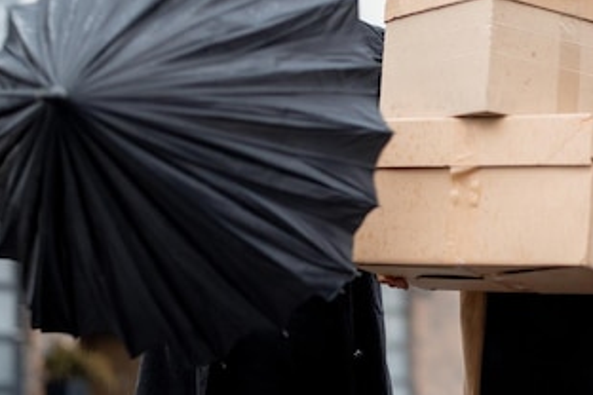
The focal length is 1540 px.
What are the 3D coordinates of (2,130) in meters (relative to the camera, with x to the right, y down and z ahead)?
(-0.52, -0.12, 2.78)

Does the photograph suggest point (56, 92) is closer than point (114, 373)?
Yes

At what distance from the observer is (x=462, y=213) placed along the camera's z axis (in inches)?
120

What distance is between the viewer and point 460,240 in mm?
3032

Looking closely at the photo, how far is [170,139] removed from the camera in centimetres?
269

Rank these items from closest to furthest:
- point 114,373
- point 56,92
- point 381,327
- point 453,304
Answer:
1. point 56,92
2. point 381,327
3. point 114,373
4. point 453,304

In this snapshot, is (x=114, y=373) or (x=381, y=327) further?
(x=114, y=373)

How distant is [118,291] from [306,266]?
35 cm

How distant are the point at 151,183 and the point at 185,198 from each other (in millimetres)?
65

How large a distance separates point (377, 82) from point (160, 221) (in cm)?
59

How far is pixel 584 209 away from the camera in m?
2.93

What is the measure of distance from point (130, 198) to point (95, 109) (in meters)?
0.18

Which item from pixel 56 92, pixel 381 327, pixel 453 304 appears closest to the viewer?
pixel 56 92

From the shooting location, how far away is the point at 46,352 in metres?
17.7

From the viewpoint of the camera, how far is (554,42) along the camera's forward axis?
3.11m

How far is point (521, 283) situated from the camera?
10.2 ft

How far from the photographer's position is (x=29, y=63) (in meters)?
2.78

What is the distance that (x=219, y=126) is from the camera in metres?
2.73

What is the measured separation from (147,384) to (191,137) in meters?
0.99

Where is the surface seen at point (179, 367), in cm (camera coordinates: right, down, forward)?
(-25, 37, 339)

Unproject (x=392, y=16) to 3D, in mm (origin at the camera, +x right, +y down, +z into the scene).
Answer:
(204, -386, 3261)

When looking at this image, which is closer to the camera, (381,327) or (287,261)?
(287,261)

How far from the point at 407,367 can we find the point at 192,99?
22.1 meters
